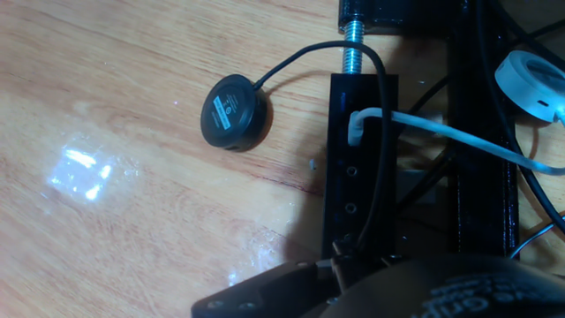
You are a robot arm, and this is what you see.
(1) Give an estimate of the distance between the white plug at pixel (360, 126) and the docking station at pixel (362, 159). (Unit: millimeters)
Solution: 27
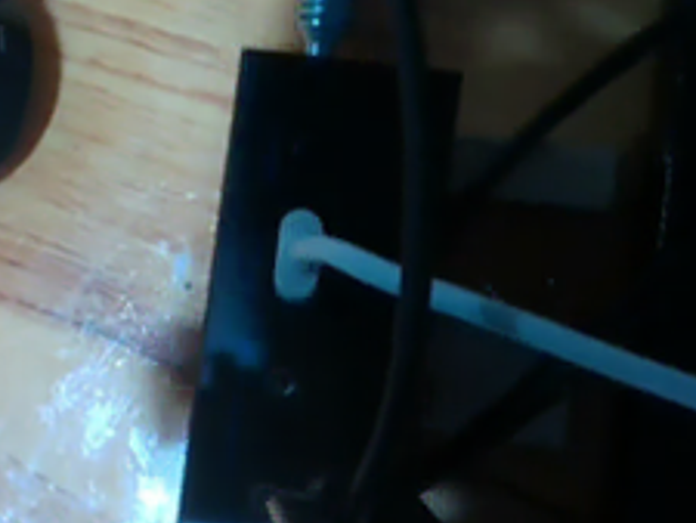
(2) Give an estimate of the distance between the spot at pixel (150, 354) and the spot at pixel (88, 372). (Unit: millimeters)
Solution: 16
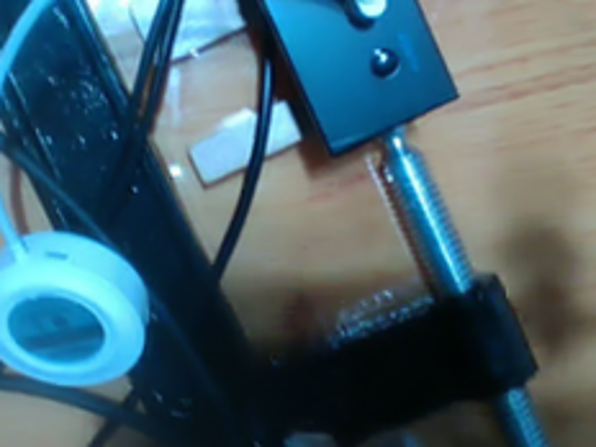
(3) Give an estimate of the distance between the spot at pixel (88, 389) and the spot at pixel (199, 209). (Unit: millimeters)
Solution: 80
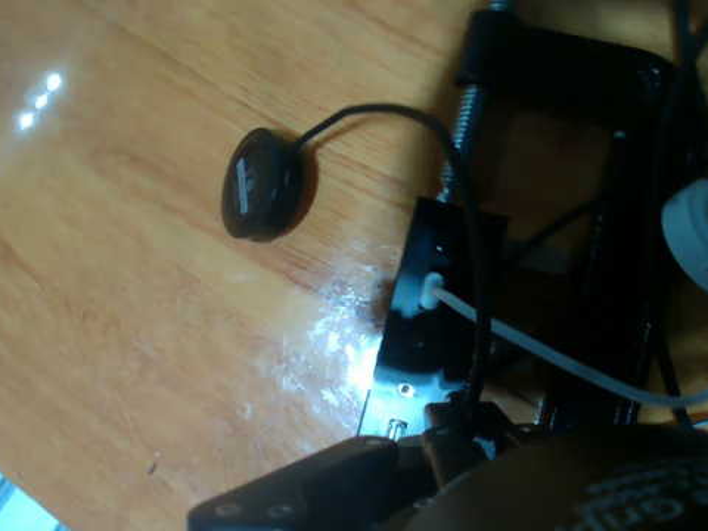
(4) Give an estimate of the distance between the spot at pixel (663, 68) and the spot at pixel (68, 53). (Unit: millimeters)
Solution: 335
